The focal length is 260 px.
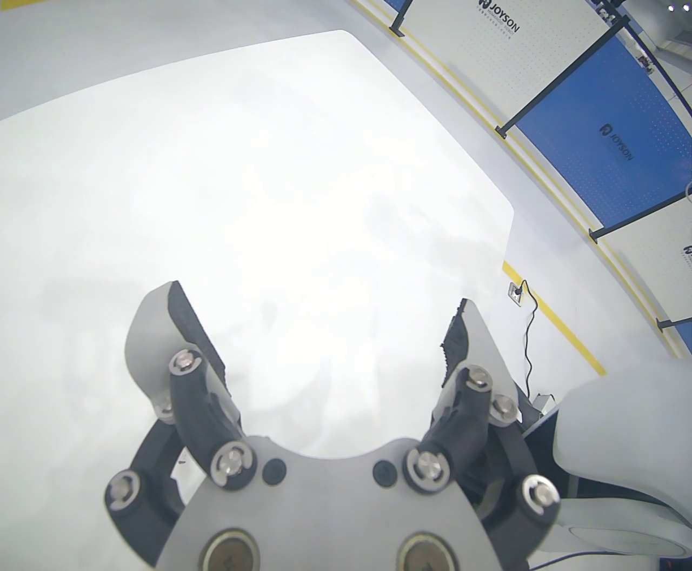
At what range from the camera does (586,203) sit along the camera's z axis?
2436mm

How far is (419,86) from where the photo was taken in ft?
6.973

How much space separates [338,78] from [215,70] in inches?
9.45

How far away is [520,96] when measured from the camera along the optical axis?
2205 millimetres

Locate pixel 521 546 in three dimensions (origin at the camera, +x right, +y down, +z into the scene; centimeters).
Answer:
(4.2, 5.7, 5.1)

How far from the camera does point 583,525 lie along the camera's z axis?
0.330m

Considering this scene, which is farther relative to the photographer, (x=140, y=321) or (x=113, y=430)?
(x=113, y=430)

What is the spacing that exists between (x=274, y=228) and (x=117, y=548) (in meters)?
0.300

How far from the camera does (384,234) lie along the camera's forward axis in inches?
15.14

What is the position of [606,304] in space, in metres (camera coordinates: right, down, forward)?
(2.469, 0.125, 2.155)

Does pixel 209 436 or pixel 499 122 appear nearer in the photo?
pixel 209 436

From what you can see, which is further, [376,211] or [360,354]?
[376,211]

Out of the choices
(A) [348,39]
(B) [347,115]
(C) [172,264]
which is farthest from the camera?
(A) [348,39]

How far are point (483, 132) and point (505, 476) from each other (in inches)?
119.36

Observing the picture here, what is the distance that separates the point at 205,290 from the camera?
0.798ft

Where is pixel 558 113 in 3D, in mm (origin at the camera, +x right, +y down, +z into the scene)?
(2024, -1569, 2113)

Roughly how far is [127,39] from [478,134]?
2.569 m

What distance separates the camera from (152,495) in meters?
0.063

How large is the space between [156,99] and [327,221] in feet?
0.808

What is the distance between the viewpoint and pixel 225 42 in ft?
4.262

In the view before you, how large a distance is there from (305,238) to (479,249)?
0.366m

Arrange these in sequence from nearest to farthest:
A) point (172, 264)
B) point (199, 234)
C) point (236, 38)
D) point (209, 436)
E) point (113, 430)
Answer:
point (209, 436) < point (113, 430) < point (172, 264) < point (199, 234) < point (236, 38)

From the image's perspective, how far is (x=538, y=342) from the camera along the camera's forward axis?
4.959 feet
